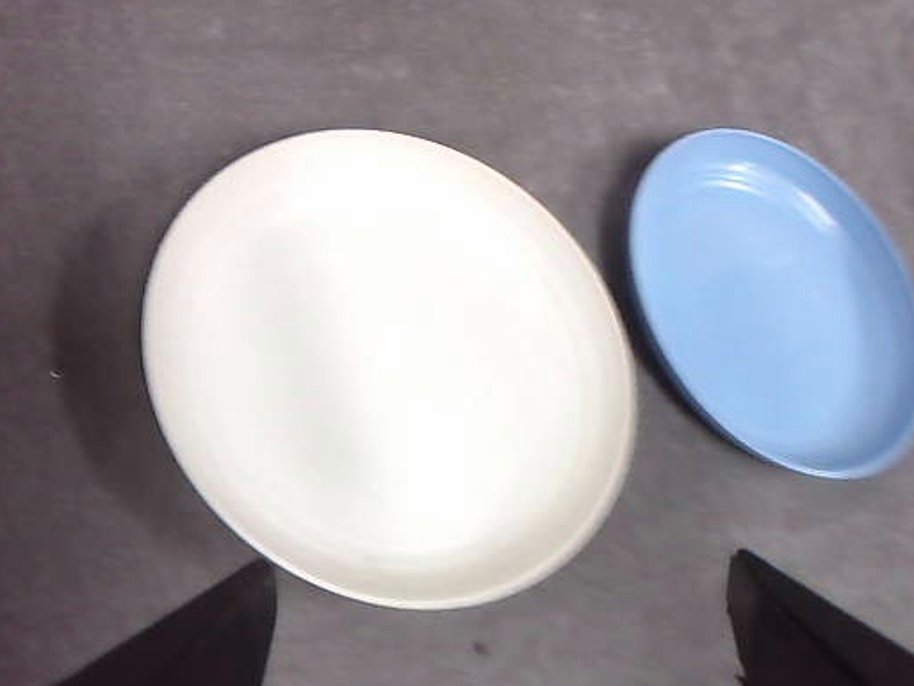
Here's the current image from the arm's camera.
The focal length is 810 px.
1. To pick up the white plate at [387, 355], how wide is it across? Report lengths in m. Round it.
~0.20 m
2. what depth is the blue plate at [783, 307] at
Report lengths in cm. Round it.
~46 cm
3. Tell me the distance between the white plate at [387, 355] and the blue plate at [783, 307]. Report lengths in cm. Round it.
~24 cm
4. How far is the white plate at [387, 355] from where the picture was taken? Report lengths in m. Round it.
~0.35 m
